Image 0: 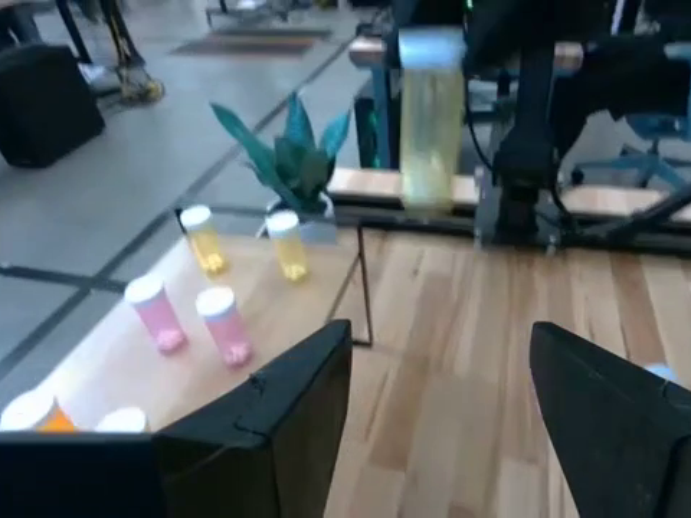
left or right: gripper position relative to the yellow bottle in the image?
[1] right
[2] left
1
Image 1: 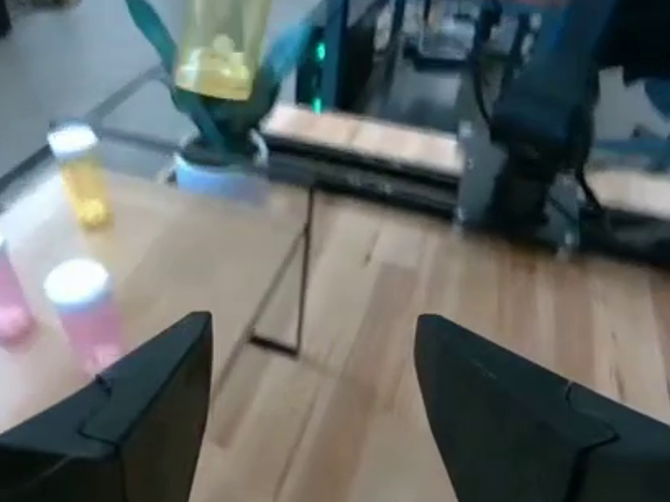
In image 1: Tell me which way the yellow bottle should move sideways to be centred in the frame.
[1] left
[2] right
2
